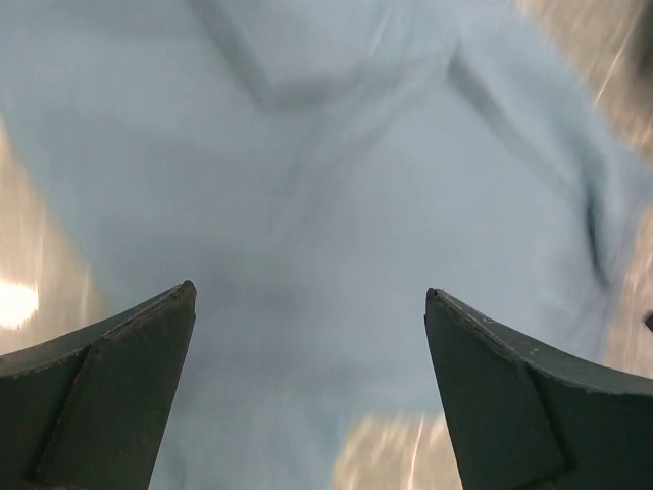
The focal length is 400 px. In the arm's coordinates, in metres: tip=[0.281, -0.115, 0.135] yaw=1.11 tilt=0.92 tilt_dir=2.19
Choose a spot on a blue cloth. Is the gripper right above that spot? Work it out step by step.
Blue cloth: pixel (322, 160)
Going straight down, the gripper lands at: (214, 256)
Gap right in the picture ≈ 0.077 m
Gap up in the picture ≈ 0.065 m
Picture right, in the arm's axes = (cos(yaw), sin(yaw)) = (cos(1.11), sin(1.11)) = (0.445, 0.896)
Picture up, in the arm's axes = (-sin(yaw), cos(yaw)) = (-0.896, 0.445)
Move = gap right × picture right + gap up × picture up = 0.077 × (0.445, 0.896) + 0.065 × (-0.896, 0.445) = (-0.024, 0.098) m
Goal = tip + move = (0.281, -0.115) + (-0.024, 0.098) = (0.257, -0.017) m
Distance to move = √((-0.024)² + 0.098²) = 0.101 m
Lined up (within 0.02 m)? 0.101 ≥ 0.02, so no
